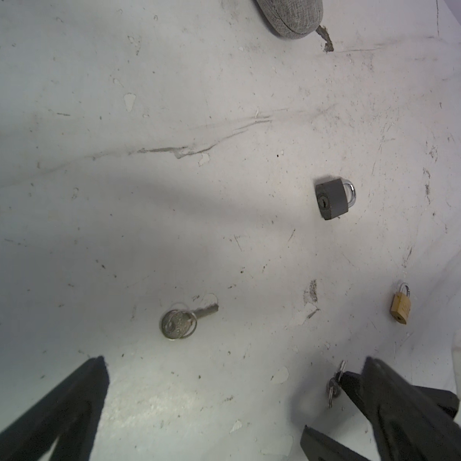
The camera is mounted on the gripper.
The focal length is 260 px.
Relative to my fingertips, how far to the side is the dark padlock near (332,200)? Right by 8.9 centimetres.
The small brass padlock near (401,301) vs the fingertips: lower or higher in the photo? Higher.
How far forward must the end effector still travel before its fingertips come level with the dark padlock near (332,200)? 15.8 centimetres.
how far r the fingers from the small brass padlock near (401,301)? 27.2 centimetres.
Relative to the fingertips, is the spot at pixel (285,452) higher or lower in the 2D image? Lower.
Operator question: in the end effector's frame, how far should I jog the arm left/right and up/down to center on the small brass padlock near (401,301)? Right by 18.7 centimetres, down by 11.3 centimetres.
